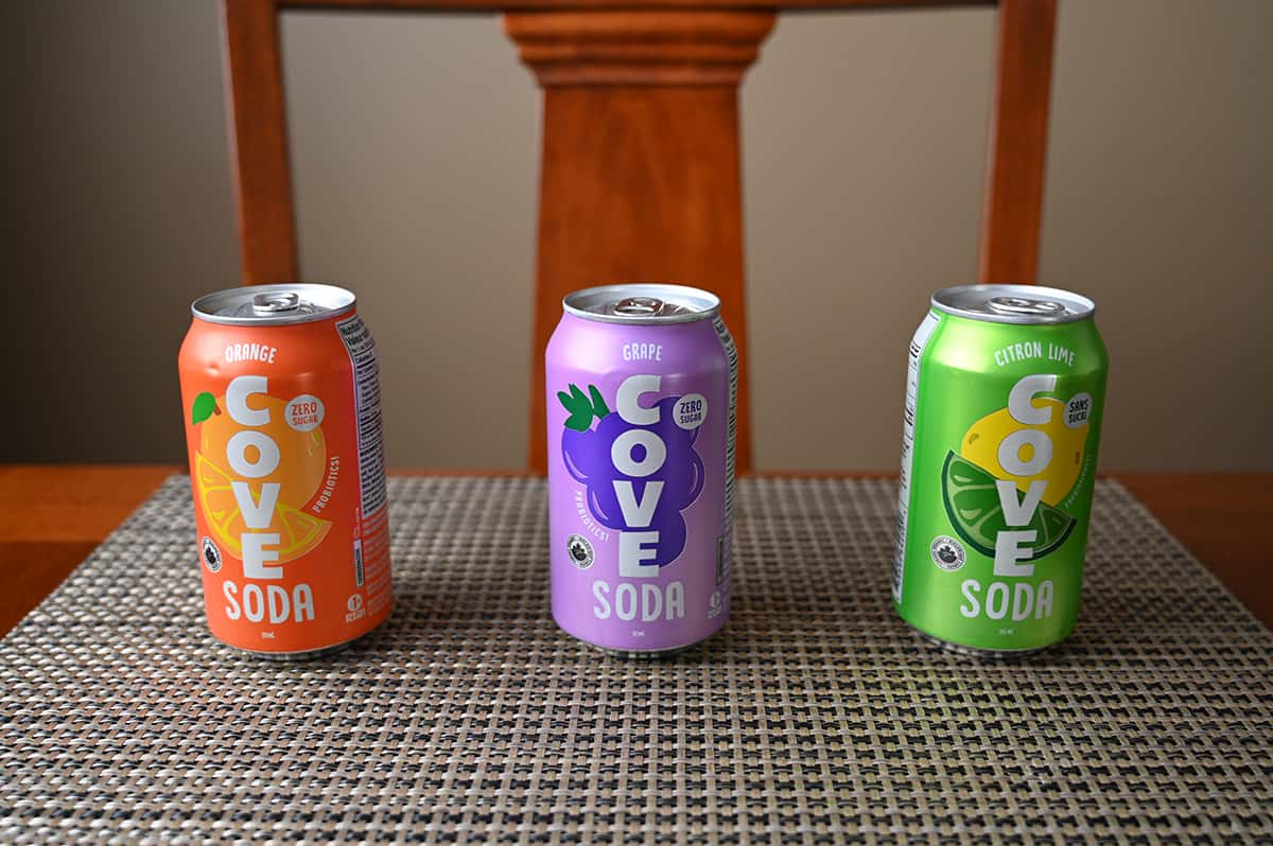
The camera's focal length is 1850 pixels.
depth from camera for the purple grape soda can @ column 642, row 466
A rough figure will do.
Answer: About 24 inches.
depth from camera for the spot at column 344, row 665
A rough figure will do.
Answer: About 25 inches.
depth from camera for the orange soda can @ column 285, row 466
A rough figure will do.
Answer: About 24 inches.
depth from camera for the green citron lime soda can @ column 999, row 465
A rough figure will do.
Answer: About 24 inches.
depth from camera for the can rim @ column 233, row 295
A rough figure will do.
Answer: About 26 inches.
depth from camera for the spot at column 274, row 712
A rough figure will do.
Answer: About 24 inches.
